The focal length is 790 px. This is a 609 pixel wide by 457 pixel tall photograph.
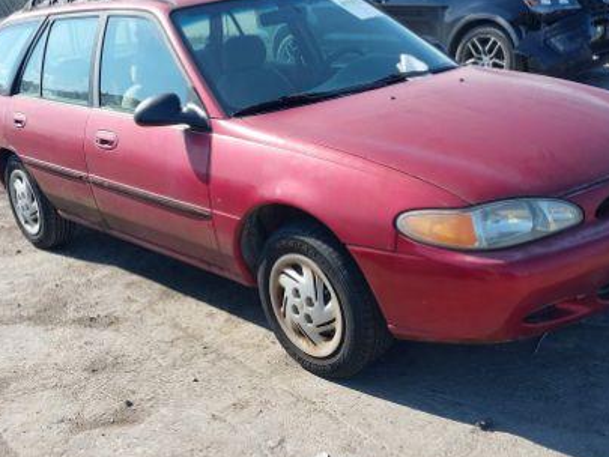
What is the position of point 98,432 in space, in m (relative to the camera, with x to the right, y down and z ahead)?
(-0.91, 0.90, 3.45)

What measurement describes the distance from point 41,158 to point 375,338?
2863mm

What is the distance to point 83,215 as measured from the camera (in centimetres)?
505

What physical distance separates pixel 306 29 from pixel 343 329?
1.85 metres

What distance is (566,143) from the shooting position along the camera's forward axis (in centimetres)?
324

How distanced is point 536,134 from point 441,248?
2.46 ft

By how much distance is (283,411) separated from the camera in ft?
11.3

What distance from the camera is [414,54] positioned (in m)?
4.53

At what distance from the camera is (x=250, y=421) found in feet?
11.1

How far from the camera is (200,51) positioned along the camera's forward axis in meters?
4.06

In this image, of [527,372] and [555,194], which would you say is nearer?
[555,194]

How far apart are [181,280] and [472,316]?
250 cm

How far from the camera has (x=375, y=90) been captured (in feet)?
13.2

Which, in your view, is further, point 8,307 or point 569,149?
point 8,307

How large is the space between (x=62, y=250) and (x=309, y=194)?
3.15 m

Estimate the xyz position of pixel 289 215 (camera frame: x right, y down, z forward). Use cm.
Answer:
(-7, -6, 362)

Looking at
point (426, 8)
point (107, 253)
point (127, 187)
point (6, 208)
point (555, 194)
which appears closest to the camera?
point (555, 194)

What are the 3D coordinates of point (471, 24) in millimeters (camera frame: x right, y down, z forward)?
(1870, -2280, 8941)

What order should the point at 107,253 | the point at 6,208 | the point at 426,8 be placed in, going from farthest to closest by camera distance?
the point at 426,8
the point at 6,208
the point at 107,253

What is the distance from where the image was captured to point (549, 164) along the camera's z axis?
3.10m

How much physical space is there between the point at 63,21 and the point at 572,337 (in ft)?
11.9

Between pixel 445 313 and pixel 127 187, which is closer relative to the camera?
pixel 445 313

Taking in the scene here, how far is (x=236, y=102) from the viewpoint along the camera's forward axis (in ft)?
12.6
